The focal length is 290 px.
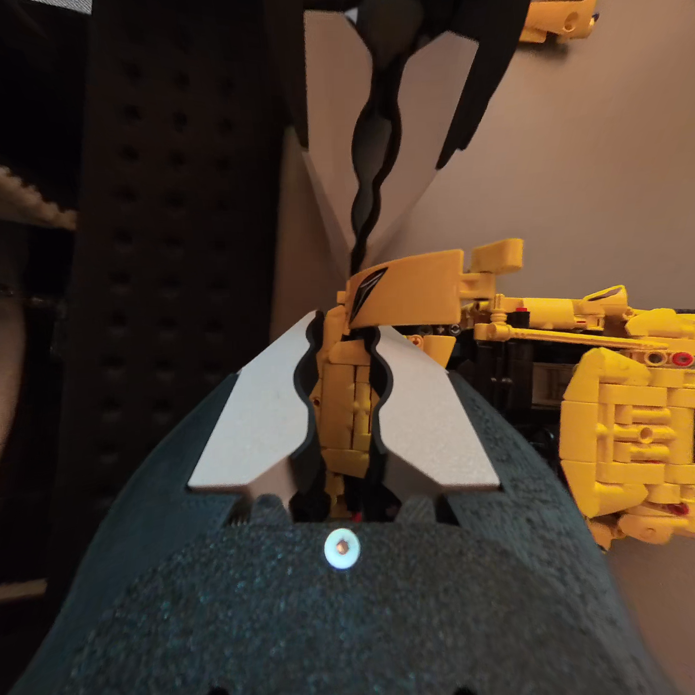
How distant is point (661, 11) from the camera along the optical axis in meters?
0.211

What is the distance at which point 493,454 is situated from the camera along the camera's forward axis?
0.229ft

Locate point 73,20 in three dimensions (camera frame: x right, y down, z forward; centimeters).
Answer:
(-16.3, -19.4, 17.3)

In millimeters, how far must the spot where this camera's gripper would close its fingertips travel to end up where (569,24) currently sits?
246

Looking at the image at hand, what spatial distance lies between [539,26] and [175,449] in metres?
0.311

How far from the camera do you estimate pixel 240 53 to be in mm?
160

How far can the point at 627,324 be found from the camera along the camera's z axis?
143 mm

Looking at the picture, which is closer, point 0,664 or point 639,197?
point 0,664

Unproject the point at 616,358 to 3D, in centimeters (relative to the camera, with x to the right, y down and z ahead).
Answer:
(10.9, 0.5, 11.8)

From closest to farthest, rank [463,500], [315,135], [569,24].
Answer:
[463,500]
[315,135]
[569,24]

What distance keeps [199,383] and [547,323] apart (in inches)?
7.03

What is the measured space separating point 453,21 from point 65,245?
8.88 inches

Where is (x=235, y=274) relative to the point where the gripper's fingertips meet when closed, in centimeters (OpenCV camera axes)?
(-6.0, -2.4, 0.5)

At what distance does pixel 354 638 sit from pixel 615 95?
333 millimetres

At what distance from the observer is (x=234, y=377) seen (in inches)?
3.69

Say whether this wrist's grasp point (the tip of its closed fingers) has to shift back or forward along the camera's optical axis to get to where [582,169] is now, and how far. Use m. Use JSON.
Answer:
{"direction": "forward", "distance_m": 0.050}

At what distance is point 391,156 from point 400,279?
63 millimetres

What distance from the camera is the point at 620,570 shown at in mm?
197

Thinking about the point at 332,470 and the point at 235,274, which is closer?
the point at 332,470

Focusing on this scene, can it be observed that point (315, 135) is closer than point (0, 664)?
Yes

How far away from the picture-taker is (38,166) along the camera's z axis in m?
0.151

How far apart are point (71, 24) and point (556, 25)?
0.299 meters

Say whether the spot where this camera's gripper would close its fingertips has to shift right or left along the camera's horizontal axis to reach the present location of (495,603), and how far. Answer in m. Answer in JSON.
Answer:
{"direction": "right", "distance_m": 0.023}

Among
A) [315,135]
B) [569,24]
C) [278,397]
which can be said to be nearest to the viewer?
[278,397]

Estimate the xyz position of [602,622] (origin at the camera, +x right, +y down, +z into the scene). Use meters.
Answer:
(0.039, 0.042, 0.045)

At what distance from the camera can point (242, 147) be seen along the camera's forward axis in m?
0.160

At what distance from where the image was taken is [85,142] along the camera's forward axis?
5.87 inches
